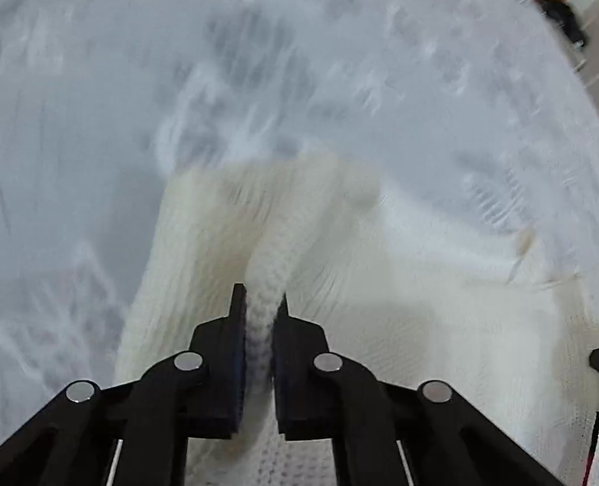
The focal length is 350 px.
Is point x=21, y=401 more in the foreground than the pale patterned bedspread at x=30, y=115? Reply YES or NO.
YES
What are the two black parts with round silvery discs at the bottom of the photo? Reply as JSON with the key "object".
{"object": "gripper fingers"}
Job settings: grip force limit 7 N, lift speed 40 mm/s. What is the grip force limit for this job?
7 N
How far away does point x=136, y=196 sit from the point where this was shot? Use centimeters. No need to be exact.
~17 cm
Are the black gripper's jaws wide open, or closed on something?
The jaws are closed on a fold of fabric.
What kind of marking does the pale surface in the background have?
It has a printed pattern of grey and white shapes.
